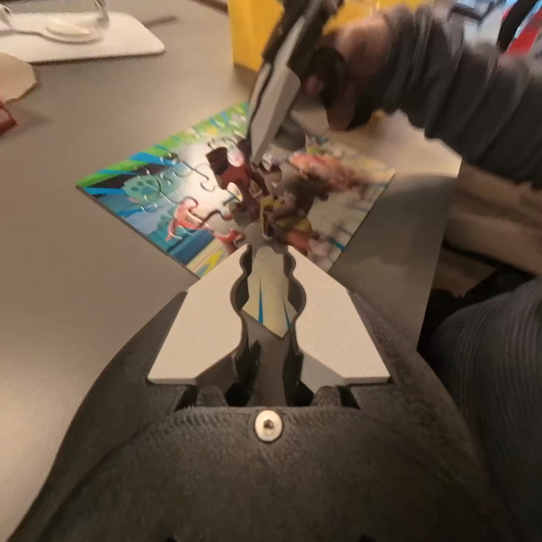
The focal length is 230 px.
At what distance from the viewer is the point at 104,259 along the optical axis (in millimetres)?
177

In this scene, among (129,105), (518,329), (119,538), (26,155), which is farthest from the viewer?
(129,105)

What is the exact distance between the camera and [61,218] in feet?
0.620

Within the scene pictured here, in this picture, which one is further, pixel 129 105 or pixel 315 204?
pixel 129 105

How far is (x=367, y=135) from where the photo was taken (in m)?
0.329

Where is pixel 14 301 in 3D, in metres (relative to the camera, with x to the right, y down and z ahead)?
(-0.172, 0.020, 0.152)

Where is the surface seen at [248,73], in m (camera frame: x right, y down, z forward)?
(-0.037, -0.325, 0.374)

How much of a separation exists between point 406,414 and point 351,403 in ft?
0.042

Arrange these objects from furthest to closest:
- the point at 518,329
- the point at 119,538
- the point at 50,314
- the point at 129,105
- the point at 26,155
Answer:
the point at 129,105 > the point at 26,155 > the point at 518,329 > the point at 50,314 > the point at 119,538

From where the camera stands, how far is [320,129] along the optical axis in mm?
189

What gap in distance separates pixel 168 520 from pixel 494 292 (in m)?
0.461

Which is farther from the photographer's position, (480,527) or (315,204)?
(315,204)

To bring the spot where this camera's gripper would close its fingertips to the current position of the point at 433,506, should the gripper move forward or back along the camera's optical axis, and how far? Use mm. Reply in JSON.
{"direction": "back", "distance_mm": 112}

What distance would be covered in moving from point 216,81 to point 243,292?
1.274 ft

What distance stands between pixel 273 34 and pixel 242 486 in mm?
297

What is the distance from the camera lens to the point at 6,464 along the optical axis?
11.5 centimetres

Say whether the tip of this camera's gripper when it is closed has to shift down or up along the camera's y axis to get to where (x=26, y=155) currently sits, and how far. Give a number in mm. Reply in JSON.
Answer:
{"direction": "up", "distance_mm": 94}

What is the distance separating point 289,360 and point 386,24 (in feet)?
0.914

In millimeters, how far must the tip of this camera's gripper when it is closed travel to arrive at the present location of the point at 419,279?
151

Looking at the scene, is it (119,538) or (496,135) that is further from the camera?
(496,135)

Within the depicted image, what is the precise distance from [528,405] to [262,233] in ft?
0.712

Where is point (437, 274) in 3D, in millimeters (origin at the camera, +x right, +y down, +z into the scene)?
(815, 17, 1111)

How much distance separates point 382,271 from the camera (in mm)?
209

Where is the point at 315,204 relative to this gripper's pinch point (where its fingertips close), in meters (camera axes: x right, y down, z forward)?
(0.047, -0.055, 0.088)

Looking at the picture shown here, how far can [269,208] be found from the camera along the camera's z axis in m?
0.188

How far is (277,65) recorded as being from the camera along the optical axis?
6.71 inches

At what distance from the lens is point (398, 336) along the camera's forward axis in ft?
0.250
